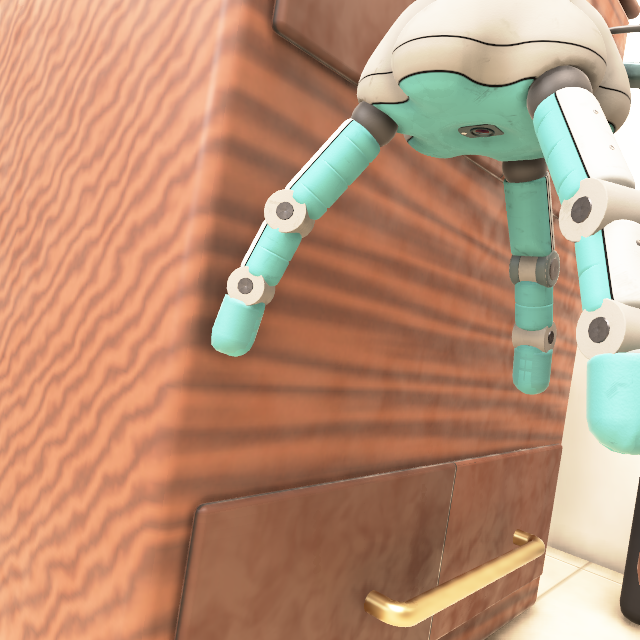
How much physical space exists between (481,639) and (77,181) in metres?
0.611

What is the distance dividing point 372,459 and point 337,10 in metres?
0.304

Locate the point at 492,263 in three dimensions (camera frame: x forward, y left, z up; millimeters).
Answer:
(547, -162, 53)

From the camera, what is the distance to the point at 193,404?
0.309 meters

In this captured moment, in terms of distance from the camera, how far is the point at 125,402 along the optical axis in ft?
1.069

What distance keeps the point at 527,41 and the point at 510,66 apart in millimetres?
10

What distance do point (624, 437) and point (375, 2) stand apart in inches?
12.25

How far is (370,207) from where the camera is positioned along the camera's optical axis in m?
0.400

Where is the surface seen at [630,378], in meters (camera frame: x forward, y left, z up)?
(0.168, -0.090, -0.017)

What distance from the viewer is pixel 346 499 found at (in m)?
0.407

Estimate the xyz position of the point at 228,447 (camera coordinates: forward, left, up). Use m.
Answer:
(0.331, 0.052, -0.072)

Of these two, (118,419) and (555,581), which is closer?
(118,419)

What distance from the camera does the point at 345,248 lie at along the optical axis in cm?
38.6

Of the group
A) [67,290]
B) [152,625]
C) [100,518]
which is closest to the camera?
[152,625]

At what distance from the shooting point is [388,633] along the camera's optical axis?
472 millimetres

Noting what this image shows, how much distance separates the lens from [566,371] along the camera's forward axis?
2.413ft

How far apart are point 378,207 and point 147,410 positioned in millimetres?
207

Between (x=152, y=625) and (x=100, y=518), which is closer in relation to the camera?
(x=152, y=625)

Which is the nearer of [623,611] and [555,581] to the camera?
[623,611]

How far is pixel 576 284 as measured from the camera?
2.375 ft

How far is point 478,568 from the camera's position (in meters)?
0.490

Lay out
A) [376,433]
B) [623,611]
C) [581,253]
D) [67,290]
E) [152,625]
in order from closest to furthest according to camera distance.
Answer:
[581,253], [152,625], [67,290], [376,433], [623,611]

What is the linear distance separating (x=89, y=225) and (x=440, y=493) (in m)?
0.357
